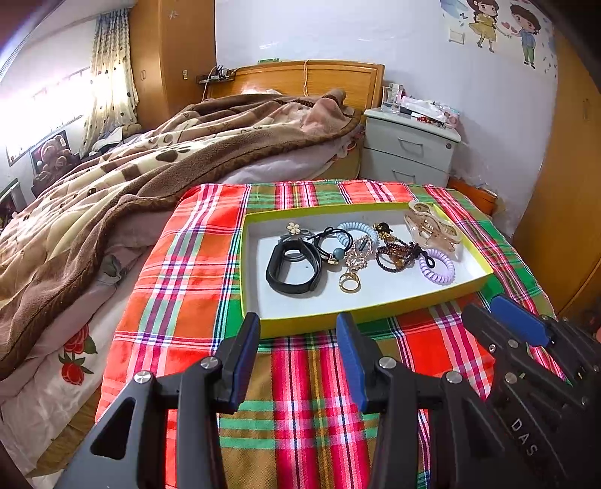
how far is it the black wristband at (293, 269) to the brown patterned blanket at (113, 181)
Give it in millimetres. Roughly is fine. Digits only.
Answer: 744
Check whether the distance from the camera to the translucent gold-trimmed hair clip at (432, 226) exceeds 600 mm. (Y/N)
Answer: N
What's the depth of the pale grey bedside cabinet at (409, 151) in this frame, in millimetres? Roughly is fine. Digits only.
Answer: 770
Of the brown patterned blanket at (113, 181) and the black wristband at (293, 269), which one is farther from the camera?
Answer: brown patterned blanket
For this image, is the shallow yellow-green cardboard tray at (376, 314) less than 300 mm away from the camera? (Y/N)
Answer: Y
closest to cam between point (224, 134) and point (242, 267)?
Answer: point (242, 267)
I'd like the distance from the camera to point (307, 105). Give it in millimetres. Roughly is fine. Digits only.
Answer: 934
